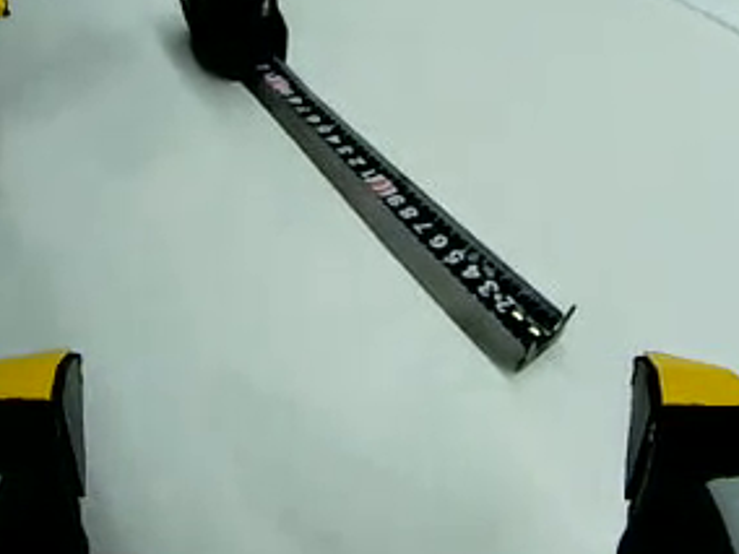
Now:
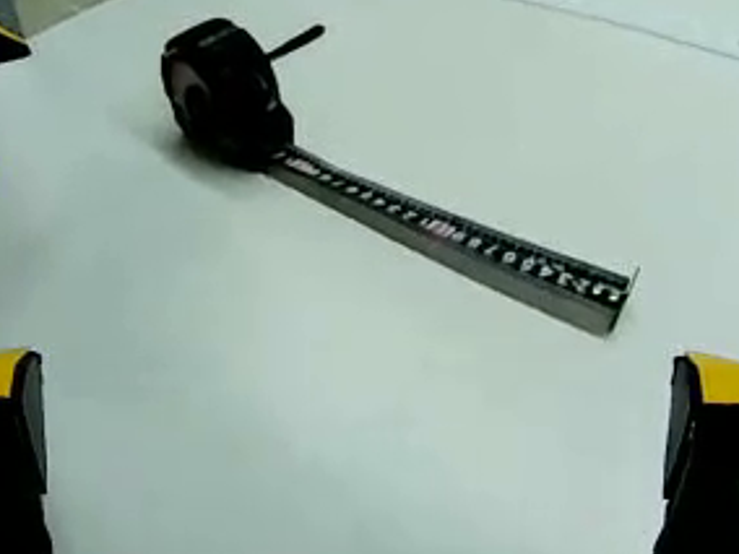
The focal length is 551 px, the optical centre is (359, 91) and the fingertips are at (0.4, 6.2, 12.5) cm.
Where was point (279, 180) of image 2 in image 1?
[254, 93]
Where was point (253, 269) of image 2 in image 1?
[190, 177]
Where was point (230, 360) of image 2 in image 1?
[123, 259]
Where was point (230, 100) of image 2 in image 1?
[221, 2]
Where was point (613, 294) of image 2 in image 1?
[536, 327]
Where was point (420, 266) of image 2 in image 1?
[347, 223]
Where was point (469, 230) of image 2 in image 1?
[411, 196]
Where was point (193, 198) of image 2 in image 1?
[168, 93]
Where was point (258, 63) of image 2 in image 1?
out of view
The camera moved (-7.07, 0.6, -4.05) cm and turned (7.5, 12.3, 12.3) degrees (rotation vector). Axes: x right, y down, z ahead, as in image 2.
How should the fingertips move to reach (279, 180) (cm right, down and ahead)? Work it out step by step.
Match in image 1: (254, 93)
Lens distortion: small
Without the rotation = (254, 93) rotated by (-7.5, -12.3, -12.3) degrees = (134, 206)
Shift in x = 134 - 279 = -145 px
Pixels from centre = 134 - 359 = -225 px
Depth = (focal length · move right - pixels from centre · move ahead) / shift = (551 · (-7.07) - (-225) · (-4.05)) / (-145) = (-3895.57 - 911.25) / (-145) = -4806.82 / (-145) = 33.2 cm
Right of the camera ≈ -4.9 cm
Down from the camera ≈ 5.5 cm
Offset = (right, down, depth) - fingertips = (-4.9, 5.5, 33.2) - (0.4, 6.2, 12.5) = (-5.3, -0.7, 20.7) cm
Between the fingers? no
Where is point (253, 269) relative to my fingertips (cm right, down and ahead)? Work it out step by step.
Match in image 1: (190, 177)
Lens distortion: small
Without the rotation = (190, 177) rotated by (-7.5, -12.3, -12.3) degrees = (75, 317)
Shift in x = 75 - 253 = -178 px
Pixels from centre = 75 - 359 = -284 px
Depth = (focal length · move right - pixels from centre · move ahead) / shift = (551 · (-7.07) - (-284) · (-4.05)) / (-178) = (-3895.57 - 1150.2) / (-178) = -5045.77 / (-178) = 28.3 cm
Right of the camera ≈ -5.7 cm
Down from the camera ≈ 9.6 cm
Offset = (right, down, depth) - fingertips = (-5.7, 9.6, 28.3) - (0.4, 6.2, 12.5) = (-6.1, 3.4, 15.8) cm
Between the fingers? no
